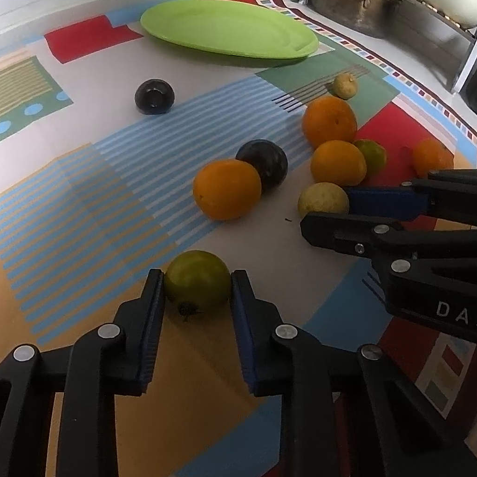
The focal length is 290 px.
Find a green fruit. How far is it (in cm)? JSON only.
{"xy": [197, 279], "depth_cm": 10.7}
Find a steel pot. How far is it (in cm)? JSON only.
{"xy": [354, 1], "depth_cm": 38.1}
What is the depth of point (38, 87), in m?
0.225
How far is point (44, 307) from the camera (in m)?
0.118
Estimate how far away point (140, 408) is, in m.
0.096
